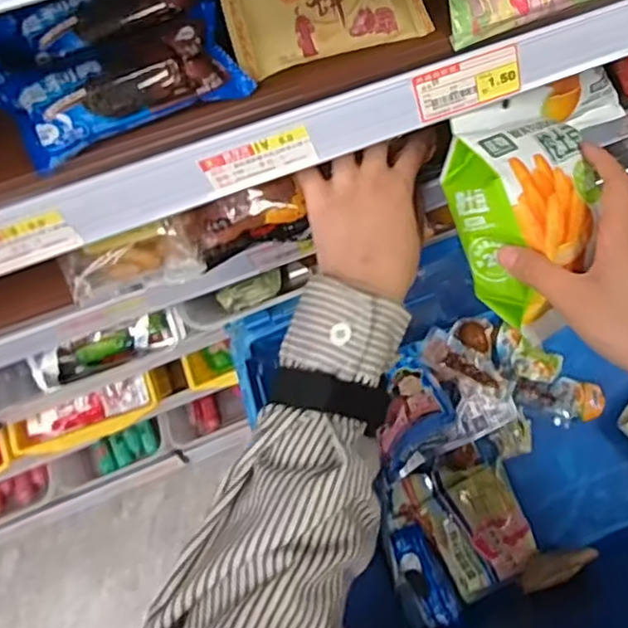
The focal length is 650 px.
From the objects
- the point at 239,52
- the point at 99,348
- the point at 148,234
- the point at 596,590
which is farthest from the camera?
the point at 596,590

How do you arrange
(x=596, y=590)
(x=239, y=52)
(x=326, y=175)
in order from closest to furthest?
(x=239, y=52), (x=326, y=175), (x=596, y=590)

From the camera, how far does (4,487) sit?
128.4 centimetres

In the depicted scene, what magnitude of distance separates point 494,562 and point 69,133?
689 millimetres

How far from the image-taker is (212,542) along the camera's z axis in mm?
402

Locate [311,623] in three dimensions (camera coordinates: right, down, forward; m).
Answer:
(0.007, 0.141, 0.367)

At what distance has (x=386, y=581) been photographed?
35.06 inches

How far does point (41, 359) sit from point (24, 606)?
864 millimetres

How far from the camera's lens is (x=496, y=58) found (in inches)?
14.53

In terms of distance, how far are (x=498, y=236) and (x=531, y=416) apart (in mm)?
534

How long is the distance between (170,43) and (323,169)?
0.143 meters

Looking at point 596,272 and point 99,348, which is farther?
point 99,348

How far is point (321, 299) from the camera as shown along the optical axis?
0.416 meters

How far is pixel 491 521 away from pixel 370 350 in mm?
515

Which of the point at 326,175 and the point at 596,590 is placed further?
the point at 596,590

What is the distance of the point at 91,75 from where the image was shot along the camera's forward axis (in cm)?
36.1

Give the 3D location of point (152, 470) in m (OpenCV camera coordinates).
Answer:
(-0.243, 0.236, 1.287)

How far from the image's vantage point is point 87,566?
141.6 cm

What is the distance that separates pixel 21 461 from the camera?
96.1cm

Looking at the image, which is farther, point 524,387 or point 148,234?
point 524,387

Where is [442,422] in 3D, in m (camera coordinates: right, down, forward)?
(0.166, 0.127, 0.839)

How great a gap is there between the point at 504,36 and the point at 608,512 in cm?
71.1

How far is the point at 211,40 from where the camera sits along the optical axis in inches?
14.39
